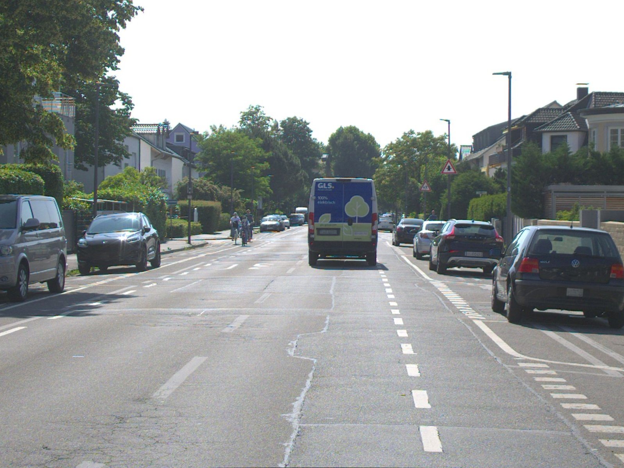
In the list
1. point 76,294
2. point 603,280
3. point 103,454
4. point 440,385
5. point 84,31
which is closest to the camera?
point 103,454

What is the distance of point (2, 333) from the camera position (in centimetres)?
1655

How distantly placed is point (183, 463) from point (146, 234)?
29.0 meters

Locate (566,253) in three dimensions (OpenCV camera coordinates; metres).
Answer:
(3.62, 0.28, 18.99)

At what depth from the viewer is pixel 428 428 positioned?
9626 mm

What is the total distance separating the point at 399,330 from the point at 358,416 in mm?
7253

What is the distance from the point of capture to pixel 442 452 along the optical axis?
8661 mm

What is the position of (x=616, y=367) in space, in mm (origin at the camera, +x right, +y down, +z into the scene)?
(3178, 1387, 13940)

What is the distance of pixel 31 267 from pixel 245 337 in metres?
8.36

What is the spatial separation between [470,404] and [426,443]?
1893mm

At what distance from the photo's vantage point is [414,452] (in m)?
8.50

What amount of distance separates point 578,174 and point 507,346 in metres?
41.9

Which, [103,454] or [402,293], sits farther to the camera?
[402,293]

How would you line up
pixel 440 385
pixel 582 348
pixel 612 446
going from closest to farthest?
pixel 612 446
pixel 440 385
pixel 582 348

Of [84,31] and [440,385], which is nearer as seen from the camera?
[440,385]

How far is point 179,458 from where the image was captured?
326 inches

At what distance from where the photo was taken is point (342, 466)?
8085 millimetres

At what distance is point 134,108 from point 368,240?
4354 cm

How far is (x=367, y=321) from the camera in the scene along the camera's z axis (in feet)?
61.3

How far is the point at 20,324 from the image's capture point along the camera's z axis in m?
17.9

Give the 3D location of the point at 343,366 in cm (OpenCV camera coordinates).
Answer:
(31, 131, 1329)

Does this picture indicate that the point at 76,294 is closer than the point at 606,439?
No

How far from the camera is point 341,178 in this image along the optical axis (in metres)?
38.4
